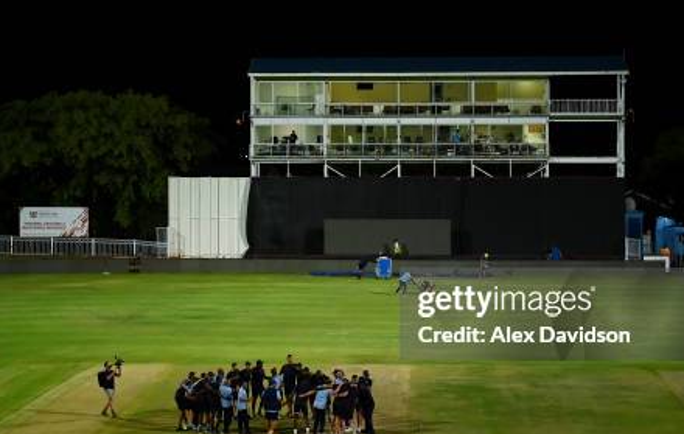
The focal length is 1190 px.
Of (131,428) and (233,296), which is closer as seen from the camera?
(131,428)

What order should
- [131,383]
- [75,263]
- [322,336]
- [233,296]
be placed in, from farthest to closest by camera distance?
[75,263]
[233,296]
[322,336]
[131,383]

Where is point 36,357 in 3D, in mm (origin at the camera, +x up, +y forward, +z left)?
(-4707, 39719, 10275)

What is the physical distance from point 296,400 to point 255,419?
6.63 ft

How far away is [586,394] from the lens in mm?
33685

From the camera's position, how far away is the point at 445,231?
78.5 m

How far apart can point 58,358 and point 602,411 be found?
59.4 ft

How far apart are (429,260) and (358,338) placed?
3133 cm

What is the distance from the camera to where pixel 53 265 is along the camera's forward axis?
73.4 metres

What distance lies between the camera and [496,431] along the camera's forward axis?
2933cm

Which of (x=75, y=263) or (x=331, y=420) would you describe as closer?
(x=331, y=420)

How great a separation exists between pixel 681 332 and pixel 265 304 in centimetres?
1871

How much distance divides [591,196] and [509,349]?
132ft

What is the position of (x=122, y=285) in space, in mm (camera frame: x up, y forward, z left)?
(-3686, 63717, 11851)

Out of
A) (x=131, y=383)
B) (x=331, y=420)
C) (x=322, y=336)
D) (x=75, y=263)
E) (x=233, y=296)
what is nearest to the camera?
(x=331, y=420)

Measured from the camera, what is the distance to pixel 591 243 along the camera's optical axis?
7810 centimetres

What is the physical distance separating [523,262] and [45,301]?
29231 mm

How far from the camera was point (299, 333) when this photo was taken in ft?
145

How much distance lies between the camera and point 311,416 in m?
29.7

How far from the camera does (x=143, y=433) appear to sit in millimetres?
29063

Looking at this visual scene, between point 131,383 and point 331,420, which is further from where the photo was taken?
point 131,383

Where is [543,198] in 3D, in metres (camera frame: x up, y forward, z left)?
(1.22, 78.08, -13.18)

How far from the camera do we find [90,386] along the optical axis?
3444 cm
